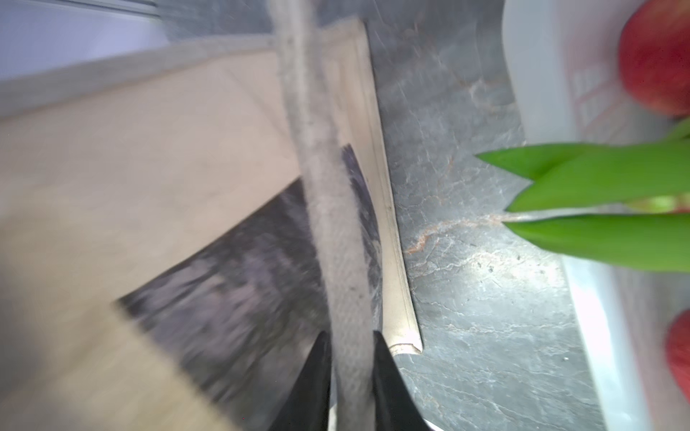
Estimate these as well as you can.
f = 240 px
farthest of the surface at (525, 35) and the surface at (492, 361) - the surface at (492, 361)
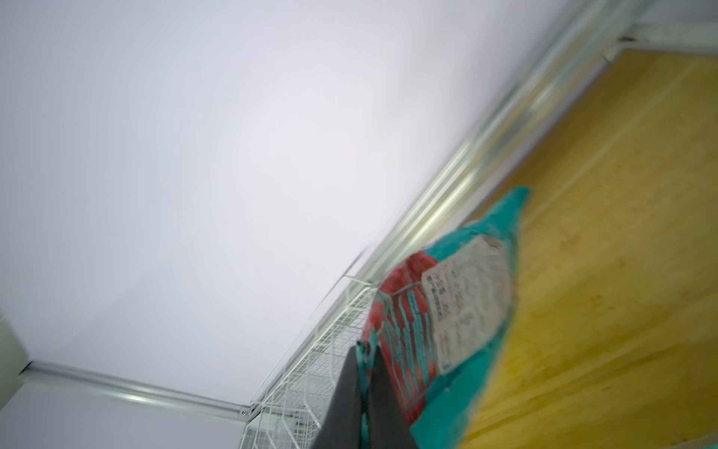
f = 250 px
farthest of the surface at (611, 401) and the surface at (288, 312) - the surface at (288, 312)
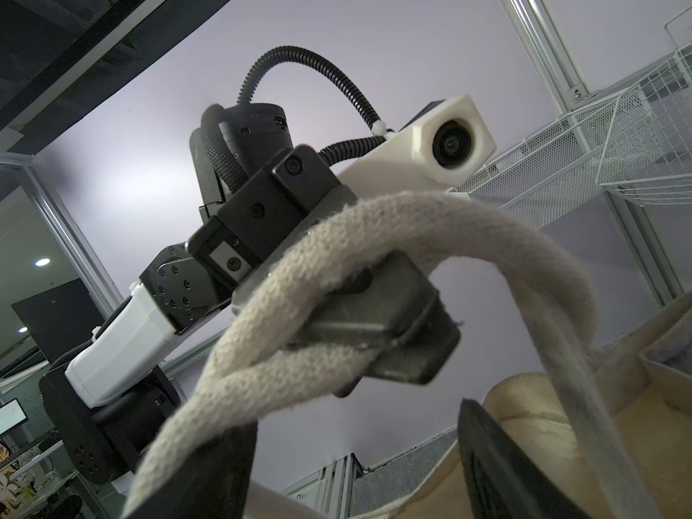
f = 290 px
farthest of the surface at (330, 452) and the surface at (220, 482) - the surface at (330, 452)
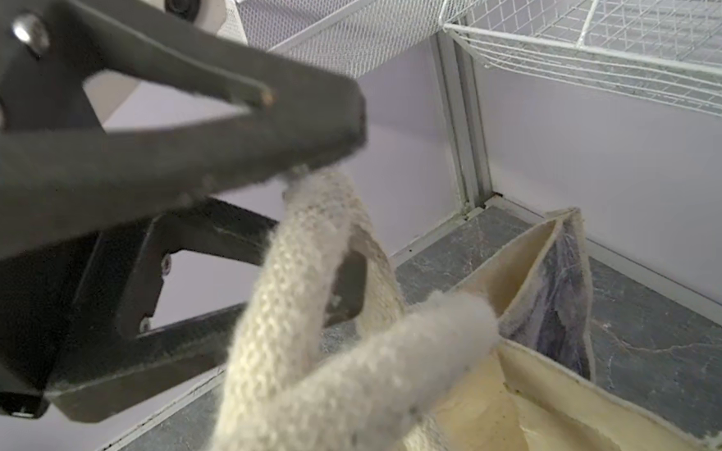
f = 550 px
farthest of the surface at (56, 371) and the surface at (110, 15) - the surface at (56, 371)
